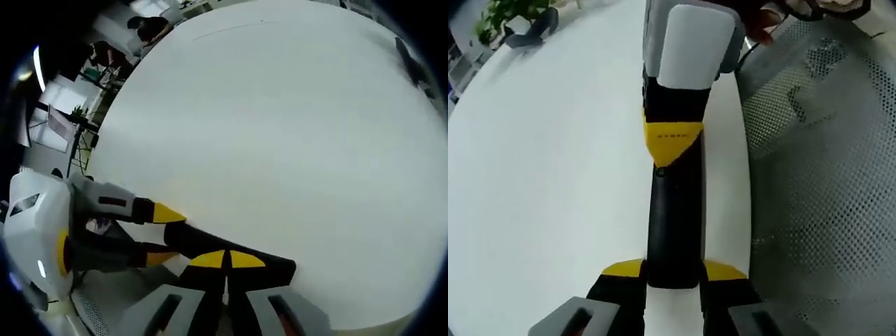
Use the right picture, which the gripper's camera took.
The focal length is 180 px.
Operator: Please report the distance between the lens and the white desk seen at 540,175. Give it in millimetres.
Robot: I'd say 151 mm.
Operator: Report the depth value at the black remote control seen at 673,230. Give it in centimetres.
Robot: Roughly 12.4 cm.
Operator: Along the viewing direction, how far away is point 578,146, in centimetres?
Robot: Somewhere near 16.2 cm.
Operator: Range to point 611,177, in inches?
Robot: It's roughly 5.9 in from the lens.
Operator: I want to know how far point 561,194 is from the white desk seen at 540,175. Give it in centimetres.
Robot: approx 3.9 cm
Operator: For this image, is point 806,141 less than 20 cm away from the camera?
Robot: Yes
